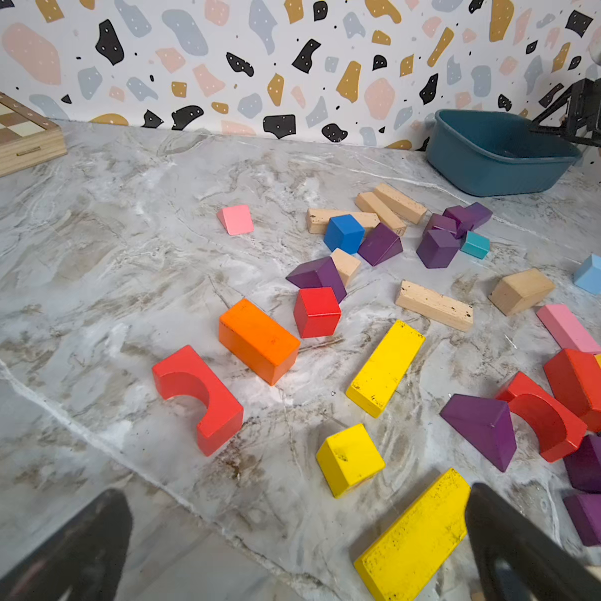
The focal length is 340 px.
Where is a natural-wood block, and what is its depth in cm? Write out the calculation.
Pixel: (438, 307)
Endpoints: (399, 292), (472, 320)
Size in the image = sqrt((472 - 399)**2 + (320 - 292)**2) = 78 px
Real size ~ 7.3 cm
Distance from the camera = focal length * real size / size in the image = 340 * 7.3 / 78 = 31.8 cm
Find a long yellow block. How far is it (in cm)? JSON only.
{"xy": [405, 556], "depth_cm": 18.5}
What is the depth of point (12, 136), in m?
0.336
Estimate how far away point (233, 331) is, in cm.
24.3
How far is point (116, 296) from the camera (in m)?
0.272
